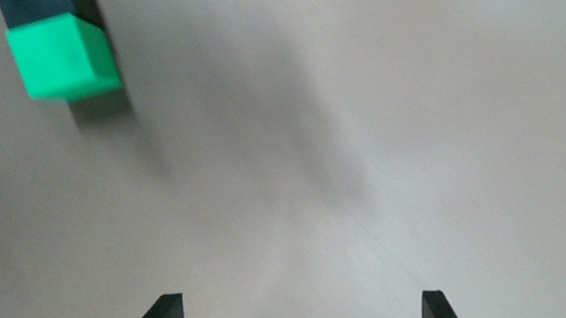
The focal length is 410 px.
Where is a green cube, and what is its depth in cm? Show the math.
Position in the image: (63, 55)
Edges: (20, 71), (109, 45)
Span in the image = √((109 - 20)² + (71 - 45)²) = 93 px
True span ≈ 4.9 cm
Distance = focal length × true span / span in the image = 410 × 4.9 / 93 = 21.6 cm
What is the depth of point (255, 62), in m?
0.26
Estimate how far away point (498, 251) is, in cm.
28.1
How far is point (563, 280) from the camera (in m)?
0.29
